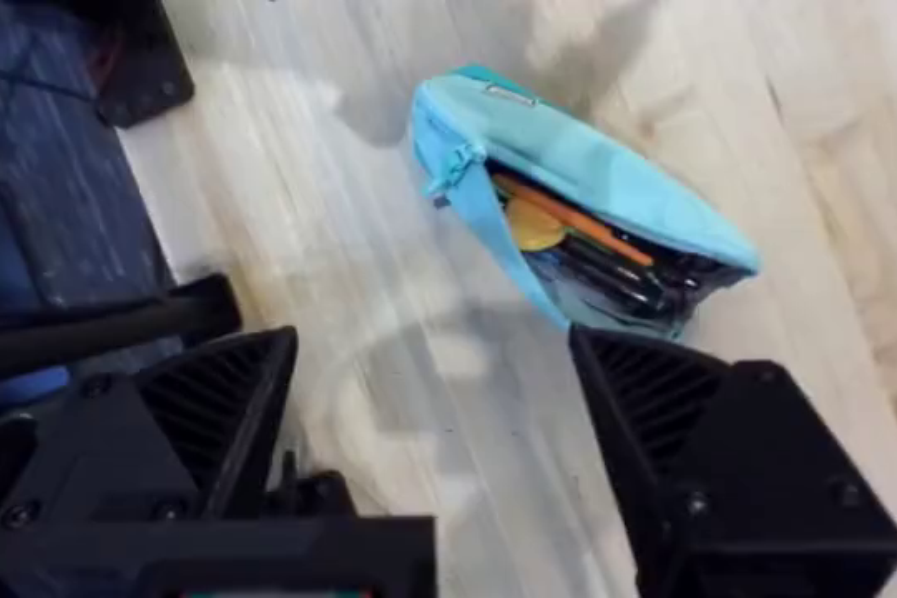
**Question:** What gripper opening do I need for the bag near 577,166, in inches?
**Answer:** To grasp the bag near 577,166, the gripper must open about 4.1in.

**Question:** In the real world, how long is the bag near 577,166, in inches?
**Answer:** A ruler laid along the bag near 577,166 would read about 8.7in.

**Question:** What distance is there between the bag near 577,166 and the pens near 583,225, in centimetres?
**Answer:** The distance from the bag near 577,166 to the pens near 583,225 is 4.3cm.

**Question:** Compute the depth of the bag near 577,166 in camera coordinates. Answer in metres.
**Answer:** The camera sees the bag near 577,166 at a depth of 0.352m.

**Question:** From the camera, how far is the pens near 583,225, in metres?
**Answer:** The pens near 583,225 lies at roughly 0.381m from the camera.

